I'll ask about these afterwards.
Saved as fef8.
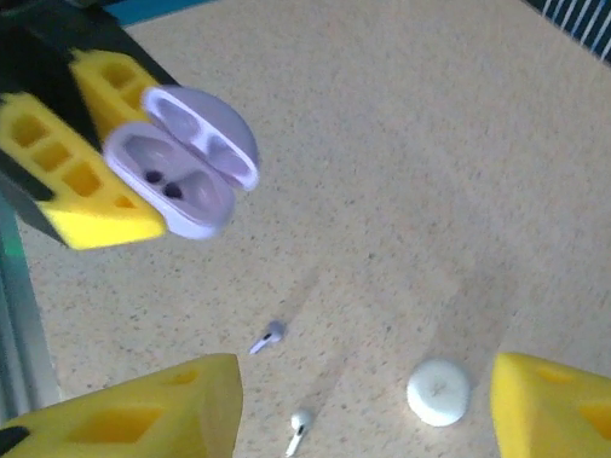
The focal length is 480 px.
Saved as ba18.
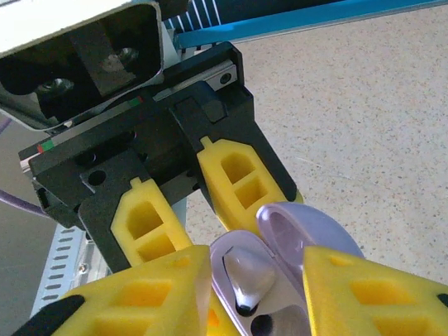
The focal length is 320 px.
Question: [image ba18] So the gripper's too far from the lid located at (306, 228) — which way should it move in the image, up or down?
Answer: Up

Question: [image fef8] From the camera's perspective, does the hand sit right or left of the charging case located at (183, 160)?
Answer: Right

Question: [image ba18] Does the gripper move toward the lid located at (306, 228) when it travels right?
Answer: Yes

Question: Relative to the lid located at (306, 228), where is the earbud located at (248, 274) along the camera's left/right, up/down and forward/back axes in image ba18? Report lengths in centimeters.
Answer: 1.6 centimeters to the left, 1.4 centimeters down and 0.4 centimeters forward

